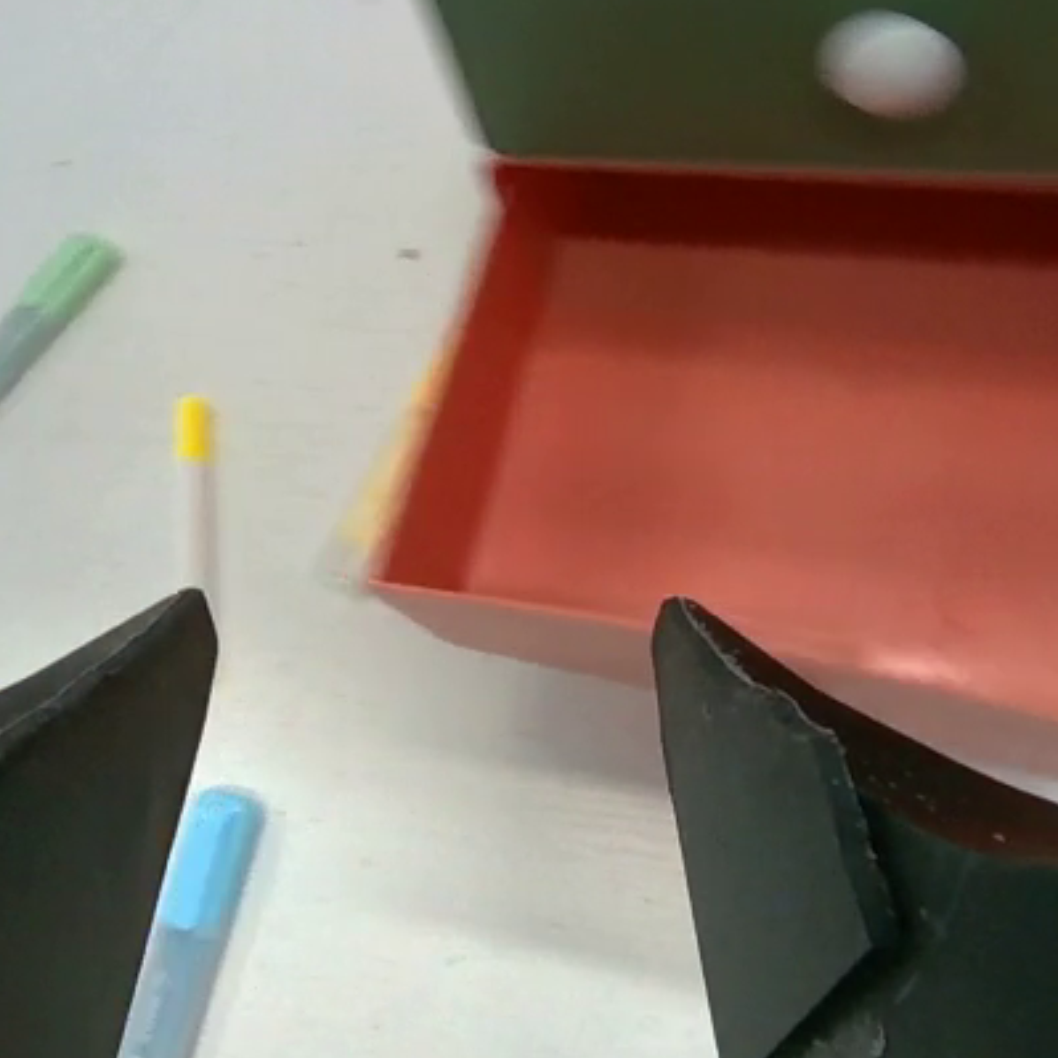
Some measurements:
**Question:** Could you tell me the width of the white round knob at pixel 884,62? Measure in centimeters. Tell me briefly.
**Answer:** The real width of the white round knob at pixel 884,62 is roughly 1.8 cm.

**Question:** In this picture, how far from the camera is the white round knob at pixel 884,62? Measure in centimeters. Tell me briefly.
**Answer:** Looking through the camera, the white round knob at pixel 884,62 is about 19.1 cm away.

